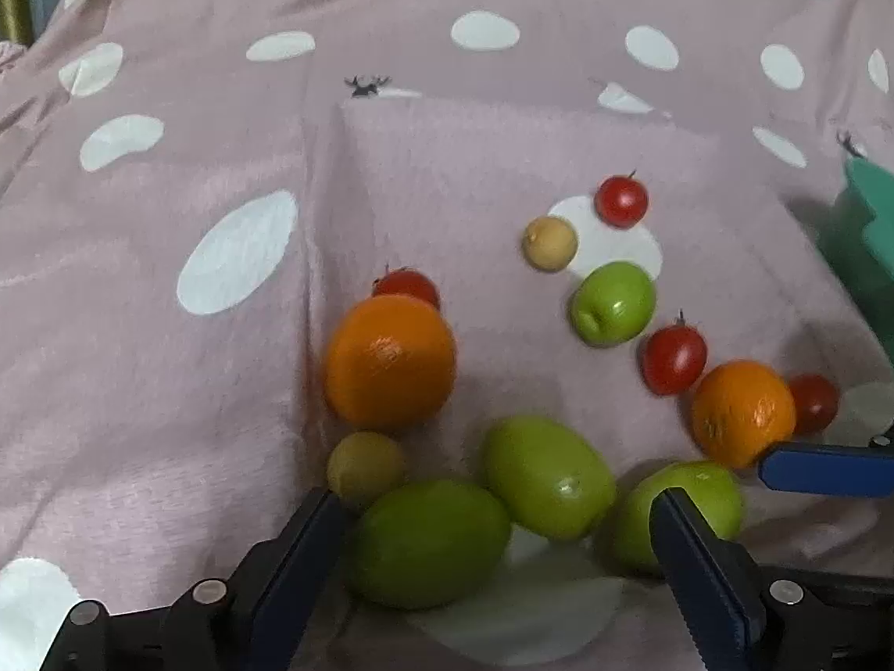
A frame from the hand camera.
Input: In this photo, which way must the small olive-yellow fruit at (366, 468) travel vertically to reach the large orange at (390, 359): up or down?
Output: up
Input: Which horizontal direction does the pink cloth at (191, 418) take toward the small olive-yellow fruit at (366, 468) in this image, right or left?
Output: right
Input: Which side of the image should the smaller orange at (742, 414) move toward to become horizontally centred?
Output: left
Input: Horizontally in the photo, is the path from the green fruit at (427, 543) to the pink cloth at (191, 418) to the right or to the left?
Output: left
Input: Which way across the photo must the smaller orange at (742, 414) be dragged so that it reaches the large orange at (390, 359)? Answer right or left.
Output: left
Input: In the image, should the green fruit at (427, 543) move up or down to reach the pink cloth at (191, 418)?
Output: up
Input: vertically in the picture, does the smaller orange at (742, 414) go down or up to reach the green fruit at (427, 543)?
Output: down
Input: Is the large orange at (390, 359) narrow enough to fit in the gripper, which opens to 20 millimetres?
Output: no
